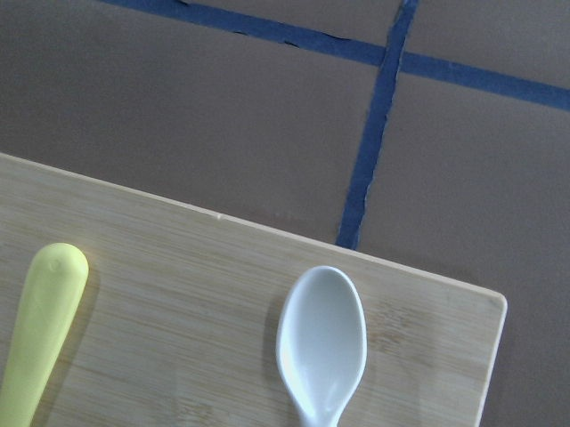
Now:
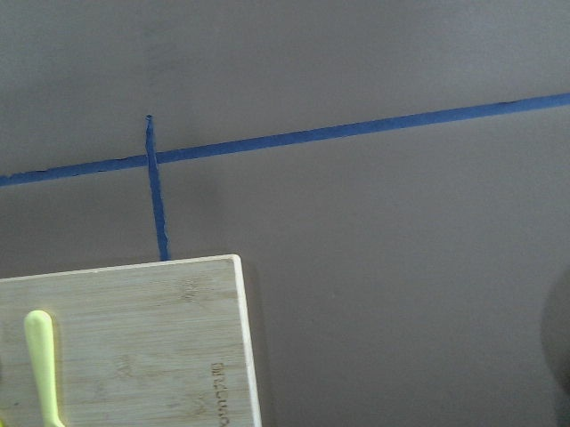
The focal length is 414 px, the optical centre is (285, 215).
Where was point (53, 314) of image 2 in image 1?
[96, 264]
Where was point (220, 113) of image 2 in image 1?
[545, 32]
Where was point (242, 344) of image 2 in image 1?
out of view
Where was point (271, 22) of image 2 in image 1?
out of view
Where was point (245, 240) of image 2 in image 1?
[512, 273]
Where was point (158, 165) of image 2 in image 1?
[399, 75]
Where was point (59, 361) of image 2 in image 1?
[68, 364]
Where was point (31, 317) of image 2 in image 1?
[54, 254]
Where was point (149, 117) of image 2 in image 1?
out of view
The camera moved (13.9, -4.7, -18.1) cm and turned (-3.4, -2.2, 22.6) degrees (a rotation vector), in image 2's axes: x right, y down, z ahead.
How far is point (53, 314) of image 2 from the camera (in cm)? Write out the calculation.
In image 1: (96, 264)
Lens distortion: small
With the camera's turn undone = (96, 264) rotated by (3.4, 2.2, -22.6) degrees = (144, 303)
Shift in x = 144 - 53 = 91 px
Pixels from centre = 144 - 285 = -141 px
Depth = (focal length · move right - pixels from centre · move ahead) / shift = (414 · 13.9 - (-141) · (-18.1)) / 91 = (5754.6 - 2552.1) / 91 = 3202.5 / 91 = 35.2 cm
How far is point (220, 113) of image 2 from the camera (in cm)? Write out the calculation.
In image 1: (545, 32)
Lens distortion: small
With the camera's turn undone = (545, 32) rotated by (3.4, 2.2, -22.6) degrees = (476, -98)
Shift in x = 476 - 220 = 256 px
Pixels from centre = 476 - 285 = 191 px
Depth = (focal length · move right - pixels from centre · move ahead) / shift = (414 · 13.9 - 191 · (-18.1)) / 256 = (5754.6 - (-3457.1)) / 256 = 9211.7 / 256 = 36.0 cm
